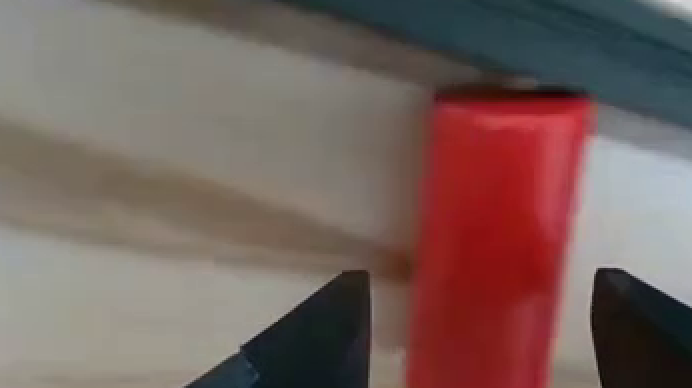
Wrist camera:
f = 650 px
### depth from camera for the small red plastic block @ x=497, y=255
0.113 m

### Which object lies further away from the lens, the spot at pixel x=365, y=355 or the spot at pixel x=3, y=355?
The spot at pixel x=3, y=355

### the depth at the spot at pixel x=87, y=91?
0.111 m

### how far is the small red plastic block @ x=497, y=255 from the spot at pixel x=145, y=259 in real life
0.064 m

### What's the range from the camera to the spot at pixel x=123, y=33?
0.110 m

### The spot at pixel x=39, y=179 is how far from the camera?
0.114 m

